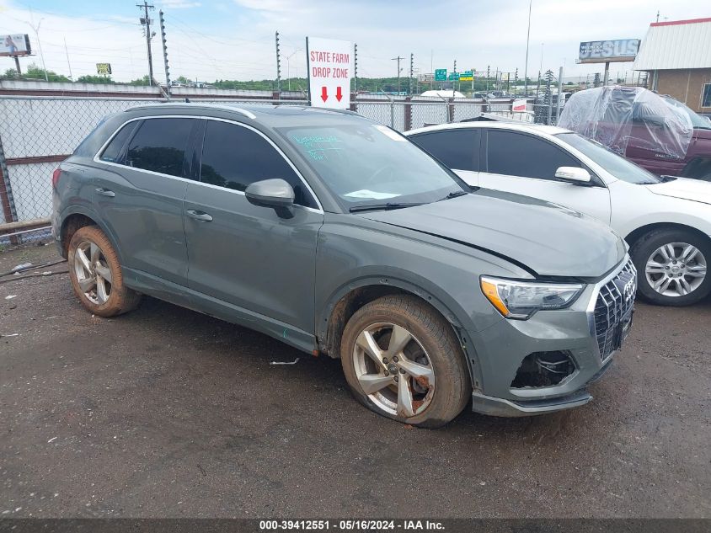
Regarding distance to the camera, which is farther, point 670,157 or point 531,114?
point 531,114

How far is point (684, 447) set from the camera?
3.07 metres

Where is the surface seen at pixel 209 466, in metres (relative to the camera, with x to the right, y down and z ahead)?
(-0.75, 1.02, 2.88)

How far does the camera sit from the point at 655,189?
543 centimetres

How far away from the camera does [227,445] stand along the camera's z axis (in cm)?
305

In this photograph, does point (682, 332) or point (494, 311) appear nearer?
point (494, 311)

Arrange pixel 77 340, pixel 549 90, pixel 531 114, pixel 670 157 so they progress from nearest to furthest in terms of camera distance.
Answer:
pixel 77 340
pixel 670 157
pixel 549 90
pixel 531 114

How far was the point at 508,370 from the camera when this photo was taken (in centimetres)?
282

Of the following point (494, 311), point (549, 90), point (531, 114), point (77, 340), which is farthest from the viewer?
point (531, 114)

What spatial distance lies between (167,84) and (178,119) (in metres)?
8.06

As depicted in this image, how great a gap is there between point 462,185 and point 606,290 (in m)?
1.57

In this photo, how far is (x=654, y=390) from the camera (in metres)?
3.72

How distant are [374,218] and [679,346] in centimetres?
284

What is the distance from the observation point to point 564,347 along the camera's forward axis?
2.81 m

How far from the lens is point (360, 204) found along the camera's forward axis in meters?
3.43

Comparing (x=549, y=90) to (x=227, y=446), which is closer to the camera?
(x=227, y=446)

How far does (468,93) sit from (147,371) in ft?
171

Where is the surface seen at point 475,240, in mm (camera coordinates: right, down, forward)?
(645, -140, 3021)

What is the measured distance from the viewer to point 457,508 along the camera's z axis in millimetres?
2601

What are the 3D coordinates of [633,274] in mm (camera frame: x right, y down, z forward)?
(1696, 52, 3436)

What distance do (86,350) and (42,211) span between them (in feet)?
14.8

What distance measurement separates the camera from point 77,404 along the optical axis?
3476mm

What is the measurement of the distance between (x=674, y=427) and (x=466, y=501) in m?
1.48
